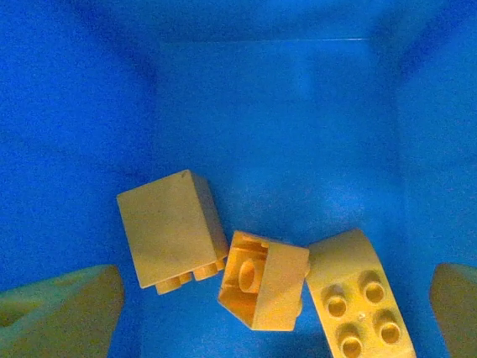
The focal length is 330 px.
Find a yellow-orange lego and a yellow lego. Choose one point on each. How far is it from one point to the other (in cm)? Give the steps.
Yellow-orange lego: at (265, 271), depth ≈ 12.4 cm
Yellow lego: at (355, 303), depth ≈ 13.2 cm
Gap in the image plane ≈ 4.0 cm
Depth gap = 13.2 − 12.4 = 0.8 cm
Distance = √(gap in the image plane² + depth gap²) = √(4.0² + 0.8²) = 4.1 cm
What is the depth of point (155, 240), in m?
0.137
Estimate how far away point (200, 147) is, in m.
0.168
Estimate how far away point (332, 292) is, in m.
0.134
